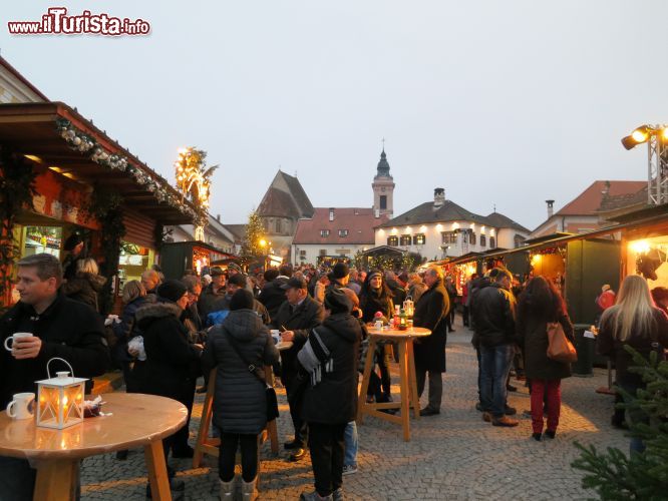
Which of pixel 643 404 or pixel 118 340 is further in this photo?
pixel 118 340

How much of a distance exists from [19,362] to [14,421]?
0.41 meters

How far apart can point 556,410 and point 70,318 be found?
16.9ft

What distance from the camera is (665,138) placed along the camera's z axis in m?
15.8

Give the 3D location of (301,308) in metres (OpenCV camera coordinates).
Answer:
(-0.36, 0.64, 5.15)

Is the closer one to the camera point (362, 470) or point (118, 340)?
point (362, 470)

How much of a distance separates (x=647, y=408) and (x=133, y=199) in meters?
10.00

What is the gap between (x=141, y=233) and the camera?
11.8 meters

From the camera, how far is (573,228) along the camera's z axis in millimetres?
46156

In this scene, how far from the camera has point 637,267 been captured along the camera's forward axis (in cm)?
845

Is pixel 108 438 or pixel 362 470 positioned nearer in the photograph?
pixel 108 438

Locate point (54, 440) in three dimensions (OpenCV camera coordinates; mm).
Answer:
(-1326, 902, 2213)

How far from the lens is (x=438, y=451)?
5.10 m

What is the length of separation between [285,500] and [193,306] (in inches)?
120

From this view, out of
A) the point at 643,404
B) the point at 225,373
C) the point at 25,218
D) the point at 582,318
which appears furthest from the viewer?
the point at 582,318

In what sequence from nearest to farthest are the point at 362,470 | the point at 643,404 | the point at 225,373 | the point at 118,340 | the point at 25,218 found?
1. the point at 643,404
2. the point at 225,373
3. the point at 362,470
4. the point at 118,340
5. the point at 25,218

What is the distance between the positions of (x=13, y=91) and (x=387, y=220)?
2682 inches

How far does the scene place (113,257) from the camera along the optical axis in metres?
9.47

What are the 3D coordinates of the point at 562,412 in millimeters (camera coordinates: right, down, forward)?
(3234, 2296, 6605)

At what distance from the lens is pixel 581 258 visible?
10688 millimetres

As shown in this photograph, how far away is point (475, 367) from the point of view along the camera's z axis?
9797 millimetres

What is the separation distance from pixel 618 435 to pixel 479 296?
228 centimetres

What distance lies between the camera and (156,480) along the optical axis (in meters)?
2.72
